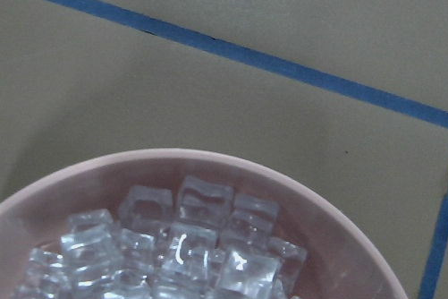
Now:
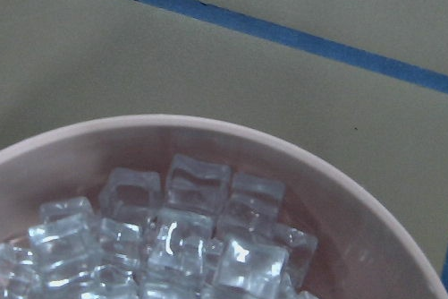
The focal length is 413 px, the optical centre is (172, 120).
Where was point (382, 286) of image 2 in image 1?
[359, 293]
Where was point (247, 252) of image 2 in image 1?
[245, 262]
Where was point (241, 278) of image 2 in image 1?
[240, 284]
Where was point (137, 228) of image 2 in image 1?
[151, 238]
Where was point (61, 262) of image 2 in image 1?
[87, 266]
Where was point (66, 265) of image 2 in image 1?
[91, 269]
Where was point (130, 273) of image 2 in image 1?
[144, 277]
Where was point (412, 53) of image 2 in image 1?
[400, 86]
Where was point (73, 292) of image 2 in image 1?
[97, 292]
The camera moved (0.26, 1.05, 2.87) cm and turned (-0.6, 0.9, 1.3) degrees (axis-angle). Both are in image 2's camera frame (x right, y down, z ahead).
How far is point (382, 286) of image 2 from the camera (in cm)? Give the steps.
Same point in image 1: (359, 293)
Lens distortion: small
Without the rotation = (359, 293) rotated by (0.6, -0.9, -1.3) degrees = (354, 283)
Disparity in x = 354 - 382 = -28 px
Pixels from centre = 354 - 172 = 182 px
Depth = (focal length · move right - pixels from centre · move ahead) / disparity = (413 · 0.26 - 182 · 2.87) / (-28) = (107.38 - 522.34) / (-28) = -414.96 / (-28) = 14.8 cm
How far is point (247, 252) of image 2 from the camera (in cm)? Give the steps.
Same point in image 1: (245, 262)
Lens distortion: small
Without the rotation = (245, 262) rotated by (0.6, -0.9, -1.3) degrees = (241, 255)
Disparity in x = 241 - 247 = -6 px, too small to triangulate
Depth ≈ 16.0 cm
